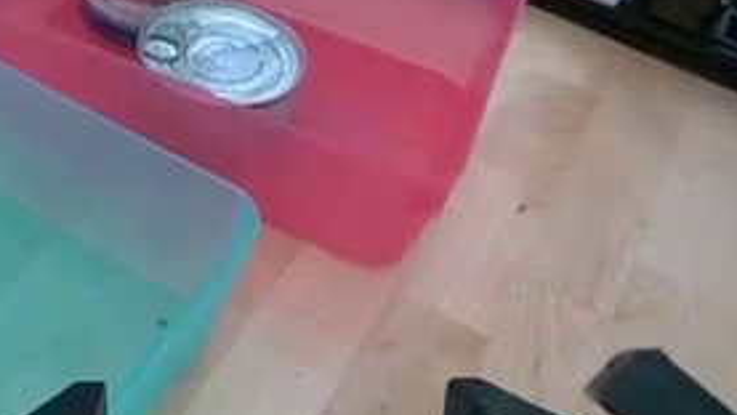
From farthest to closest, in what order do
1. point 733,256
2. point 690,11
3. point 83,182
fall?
point 690,11 > point 733,256 > point 83,182

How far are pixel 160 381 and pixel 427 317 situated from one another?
0.445ft

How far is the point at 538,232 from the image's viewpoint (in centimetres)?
45.7

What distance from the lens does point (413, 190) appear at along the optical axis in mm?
370

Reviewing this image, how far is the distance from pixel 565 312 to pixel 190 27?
23.0cm

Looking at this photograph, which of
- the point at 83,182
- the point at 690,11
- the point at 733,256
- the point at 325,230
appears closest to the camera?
the point at 83,182

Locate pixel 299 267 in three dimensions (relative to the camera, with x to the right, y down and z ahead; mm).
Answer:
(-33, 28, 398)

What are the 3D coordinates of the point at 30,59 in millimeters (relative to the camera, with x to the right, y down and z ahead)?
(-153, -68, 375)

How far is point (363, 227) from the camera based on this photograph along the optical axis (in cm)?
39.2

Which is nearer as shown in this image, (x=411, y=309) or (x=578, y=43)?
(x=411, y=309)

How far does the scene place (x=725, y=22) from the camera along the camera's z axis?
0.60 metres

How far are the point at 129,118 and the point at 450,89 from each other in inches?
8.04

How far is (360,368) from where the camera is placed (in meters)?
0.37

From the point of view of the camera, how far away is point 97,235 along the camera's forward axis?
371mm

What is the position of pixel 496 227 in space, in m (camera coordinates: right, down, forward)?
(0.061, 0.011, 0.452)

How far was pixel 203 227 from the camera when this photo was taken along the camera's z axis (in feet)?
1.12

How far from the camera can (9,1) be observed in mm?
430

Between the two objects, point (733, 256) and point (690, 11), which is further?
point (690, 11)

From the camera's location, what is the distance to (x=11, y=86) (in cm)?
34.7

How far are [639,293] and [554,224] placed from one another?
0.05 m

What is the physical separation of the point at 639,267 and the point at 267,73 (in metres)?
0.21

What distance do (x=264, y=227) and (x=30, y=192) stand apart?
111mm
